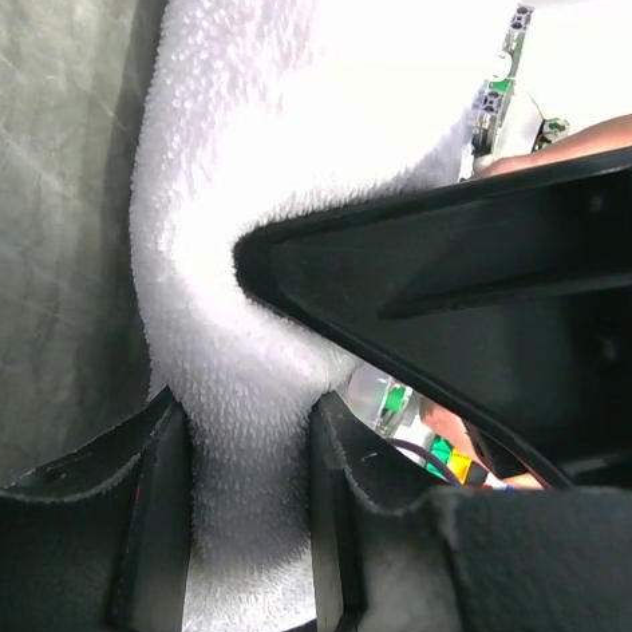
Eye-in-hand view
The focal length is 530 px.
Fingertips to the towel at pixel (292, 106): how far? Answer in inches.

3.2

